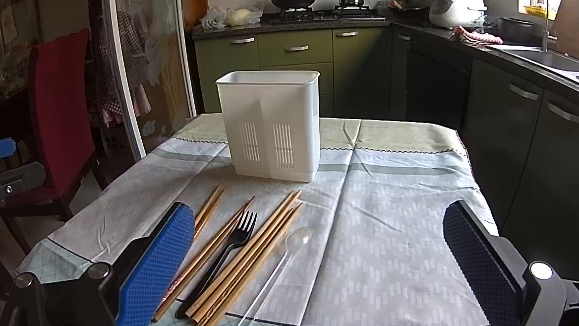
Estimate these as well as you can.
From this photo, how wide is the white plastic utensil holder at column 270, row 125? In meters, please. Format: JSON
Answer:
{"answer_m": 0.144}
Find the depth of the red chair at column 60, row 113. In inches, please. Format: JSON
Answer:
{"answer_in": 34.0}
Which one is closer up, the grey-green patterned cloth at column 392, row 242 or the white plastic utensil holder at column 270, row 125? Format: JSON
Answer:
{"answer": "grey-green patterned cloth"}
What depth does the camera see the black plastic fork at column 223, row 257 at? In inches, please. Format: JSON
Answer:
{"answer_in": 12.5}
